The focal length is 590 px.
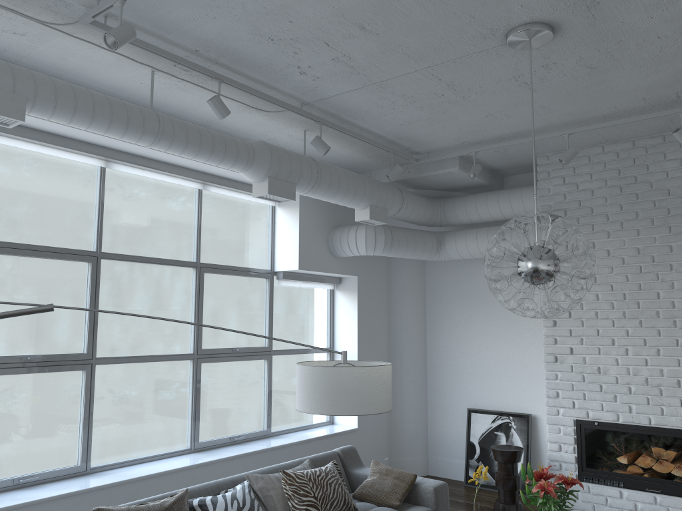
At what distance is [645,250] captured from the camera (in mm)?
4860

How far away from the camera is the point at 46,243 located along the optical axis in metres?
19.6

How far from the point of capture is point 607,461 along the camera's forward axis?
4901 millimetres

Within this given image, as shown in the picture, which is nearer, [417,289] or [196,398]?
[196,398]

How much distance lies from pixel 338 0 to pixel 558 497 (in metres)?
2.64

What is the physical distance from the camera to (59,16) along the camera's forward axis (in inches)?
121

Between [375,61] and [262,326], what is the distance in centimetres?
2376

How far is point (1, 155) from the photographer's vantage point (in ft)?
59.9

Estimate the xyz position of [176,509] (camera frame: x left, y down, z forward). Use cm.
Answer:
(88, 135, 315)

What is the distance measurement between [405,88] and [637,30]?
1402 millimetres

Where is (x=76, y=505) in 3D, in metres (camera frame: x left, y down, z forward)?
(1.68, 1.58, 3.74)

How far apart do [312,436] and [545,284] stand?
3.40 m

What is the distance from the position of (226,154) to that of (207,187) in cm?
119

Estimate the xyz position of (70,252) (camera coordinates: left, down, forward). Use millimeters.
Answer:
(1904, -21, 4163)

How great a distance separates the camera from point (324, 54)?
3485mm

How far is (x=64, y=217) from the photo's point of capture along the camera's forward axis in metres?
20.4

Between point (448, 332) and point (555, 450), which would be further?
point (448, 332)

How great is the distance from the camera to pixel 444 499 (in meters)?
4.13

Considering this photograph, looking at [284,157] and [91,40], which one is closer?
[91,40]

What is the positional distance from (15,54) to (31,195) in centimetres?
1794

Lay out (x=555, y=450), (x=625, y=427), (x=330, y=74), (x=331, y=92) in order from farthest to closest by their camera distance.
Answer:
1. (x=555, y=450)
2. (x=625, y=427)
3. (x=331, y=92)
4. (x=330, y=74)

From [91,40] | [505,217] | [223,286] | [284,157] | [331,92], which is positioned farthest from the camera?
[223,286]

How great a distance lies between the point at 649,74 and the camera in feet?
12.3
